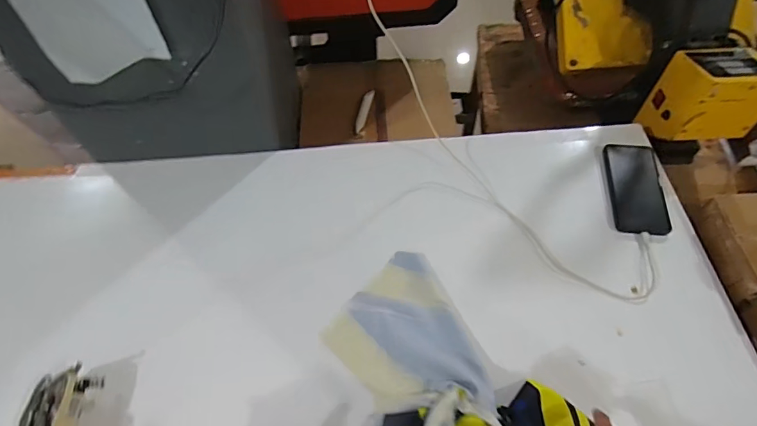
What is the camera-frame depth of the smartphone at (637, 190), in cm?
74.0
